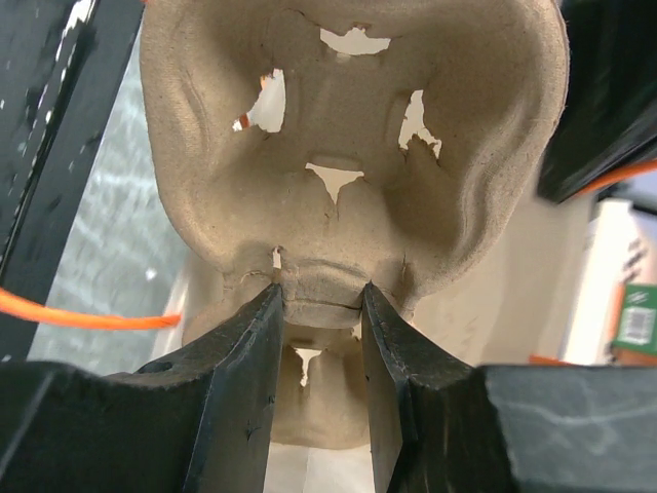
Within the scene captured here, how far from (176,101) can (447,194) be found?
0.266 feet

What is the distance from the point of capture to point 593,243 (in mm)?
426

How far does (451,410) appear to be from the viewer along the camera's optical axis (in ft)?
0.145

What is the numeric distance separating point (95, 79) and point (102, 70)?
0.010 m

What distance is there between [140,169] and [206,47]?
1.013 ft

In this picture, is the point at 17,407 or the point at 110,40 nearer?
the point at 17,407

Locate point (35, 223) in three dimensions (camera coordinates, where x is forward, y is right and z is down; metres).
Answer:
(0.330, -0.249, -0.017)

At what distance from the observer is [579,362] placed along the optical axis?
0.395 meters

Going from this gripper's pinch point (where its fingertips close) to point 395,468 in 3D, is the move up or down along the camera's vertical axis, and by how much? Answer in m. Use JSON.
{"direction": "down", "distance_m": 0.021}

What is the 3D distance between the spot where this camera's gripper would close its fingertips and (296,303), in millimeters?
11

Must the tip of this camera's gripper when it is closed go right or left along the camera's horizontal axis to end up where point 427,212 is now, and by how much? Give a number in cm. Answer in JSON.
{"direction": "right", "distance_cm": 3.6}

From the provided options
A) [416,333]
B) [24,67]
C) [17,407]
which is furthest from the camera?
[24,67]

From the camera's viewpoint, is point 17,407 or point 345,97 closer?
point 17,407

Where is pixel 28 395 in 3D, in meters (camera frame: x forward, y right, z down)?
(0.033, -0.025, 0.013)

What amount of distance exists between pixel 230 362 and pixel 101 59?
1.247 ft

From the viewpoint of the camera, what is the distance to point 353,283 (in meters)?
0.139

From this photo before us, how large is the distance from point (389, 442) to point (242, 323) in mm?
49

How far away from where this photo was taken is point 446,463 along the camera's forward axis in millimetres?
48

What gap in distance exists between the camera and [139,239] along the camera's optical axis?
0.373 m

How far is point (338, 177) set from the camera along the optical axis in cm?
15.0

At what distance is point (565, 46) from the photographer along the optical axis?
0.094m

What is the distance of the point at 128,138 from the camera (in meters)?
0.365

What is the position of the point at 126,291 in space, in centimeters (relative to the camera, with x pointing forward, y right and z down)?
(36.8, -19.2, 4.3)

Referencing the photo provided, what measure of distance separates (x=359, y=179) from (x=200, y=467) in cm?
10.8

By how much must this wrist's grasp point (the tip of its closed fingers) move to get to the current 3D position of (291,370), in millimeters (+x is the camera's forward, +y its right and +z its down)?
(19, -13, 34)

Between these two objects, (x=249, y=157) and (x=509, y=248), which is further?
(x=509, y=248)

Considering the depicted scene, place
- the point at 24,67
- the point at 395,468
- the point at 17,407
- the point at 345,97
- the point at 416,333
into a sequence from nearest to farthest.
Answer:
the point at 17,407, the point at 395,468, the point at 416,333, the point at 345,97, the point at 24,67
